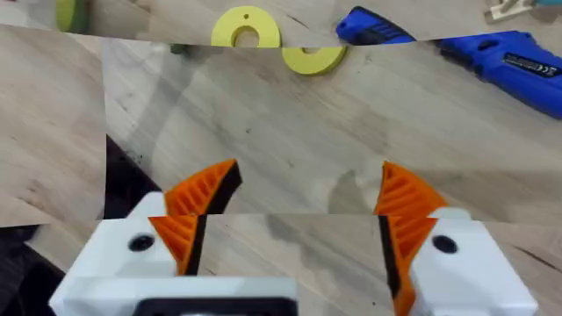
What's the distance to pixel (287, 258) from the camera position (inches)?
16.0 in
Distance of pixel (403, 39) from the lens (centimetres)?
37.0 cm
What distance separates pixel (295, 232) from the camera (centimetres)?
40.6 cm
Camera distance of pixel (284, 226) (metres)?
0.408 m
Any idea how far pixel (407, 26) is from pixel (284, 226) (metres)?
0.295 m
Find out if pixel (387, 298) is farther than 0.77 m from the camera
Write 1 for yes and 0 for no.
0
